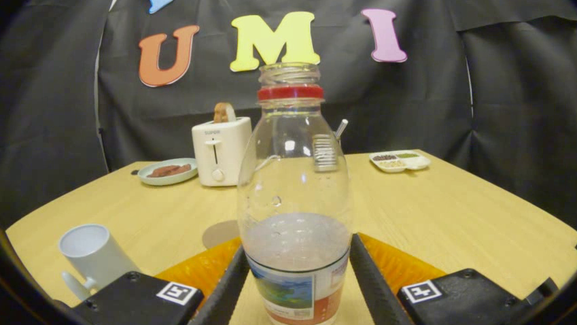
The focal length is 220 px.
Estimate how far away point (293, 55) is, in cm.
76.8
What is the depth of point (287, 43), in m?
0.765
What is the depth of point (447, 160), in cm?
81.6
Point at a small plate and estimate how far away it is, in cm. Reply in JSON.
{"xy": [167, 180], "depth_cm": 50.1}
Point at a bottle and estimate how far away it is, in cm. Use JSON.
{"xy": [294, 197], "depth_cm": 10.3}
